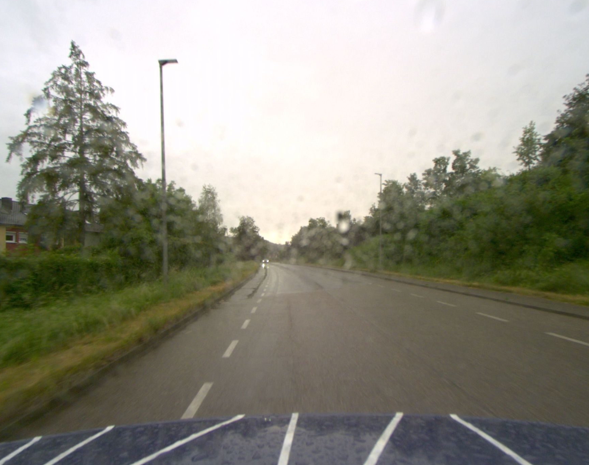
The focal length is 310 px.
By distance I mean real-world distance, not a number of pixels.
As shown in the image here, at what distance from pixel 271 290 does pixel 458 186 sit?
24.2 metres

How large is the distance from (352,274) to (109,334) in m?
20.3

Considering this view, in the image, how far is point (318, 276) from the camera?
2421 centimetres

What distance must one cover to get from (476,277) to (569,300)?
5.08 meters

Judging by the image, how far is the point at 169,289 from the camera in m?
9.51

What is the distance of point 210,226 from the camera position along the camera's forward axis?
34491mm

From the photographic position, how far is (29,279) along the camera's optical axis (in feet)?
28.3

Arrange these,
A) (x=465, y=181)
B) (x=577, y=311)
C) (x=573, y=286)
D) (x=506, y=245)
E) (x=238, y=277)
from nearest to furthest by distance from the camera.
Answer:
(x=577, y=311) < (x=573, y=286) < (x=506, y=245) < (x=238, y=277) < (x=465, y=181)

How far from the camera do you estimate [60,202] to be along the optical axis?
52.8 ft

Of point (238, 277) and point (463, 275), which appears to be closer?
point (463, 275)

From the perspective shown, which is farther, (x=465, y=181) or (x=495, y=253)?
(x=465, y=181)

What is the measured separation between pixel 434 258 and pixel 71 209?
2250 centimetres

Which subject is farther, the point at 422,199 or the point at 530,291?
the point at 422,199

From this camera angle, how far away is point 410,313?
8323 millimetres

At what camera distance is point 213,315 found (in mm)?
9014

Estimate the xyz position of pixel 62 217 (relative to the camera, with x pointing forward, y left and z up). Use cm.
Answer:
(1494, 1110, 69)

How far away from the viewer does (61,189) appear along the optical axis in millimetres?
15026

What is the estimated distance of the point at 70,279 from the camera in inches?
398

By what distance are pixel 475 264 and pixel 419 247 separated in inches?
360

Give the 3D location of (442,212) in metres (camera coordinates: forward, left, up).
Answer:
(20.87, -9.95, 1.26)

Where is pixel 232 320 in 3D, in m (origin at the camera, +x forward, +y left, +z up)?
(8.18, 1.67, -2.41)

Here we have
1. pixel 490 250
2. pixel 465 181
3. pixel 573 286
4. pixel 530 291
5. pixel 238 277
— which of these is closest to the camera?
pixel 573 286

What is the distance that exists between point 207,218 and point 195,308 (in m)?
28.0
